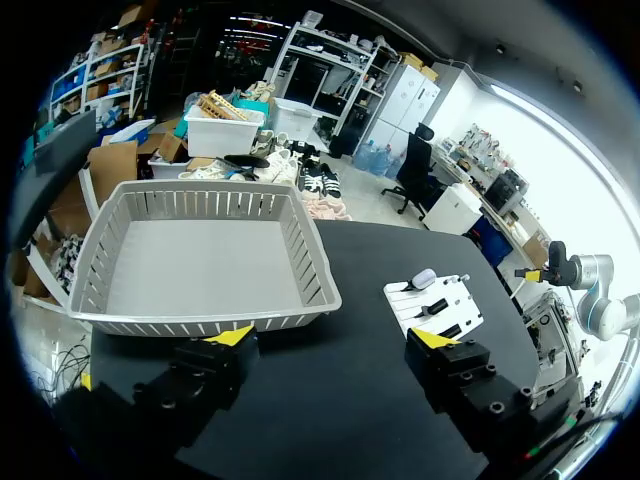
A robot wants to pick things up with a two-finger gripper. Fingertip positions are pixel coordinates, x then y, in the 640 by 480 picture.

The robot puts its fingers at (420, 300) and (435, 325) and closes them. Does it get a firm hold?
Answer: Yes

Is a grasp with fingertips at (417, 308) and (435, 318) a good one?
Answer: No

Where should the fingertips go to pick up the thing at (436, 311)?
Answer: [[423, 304], [432, 322]]

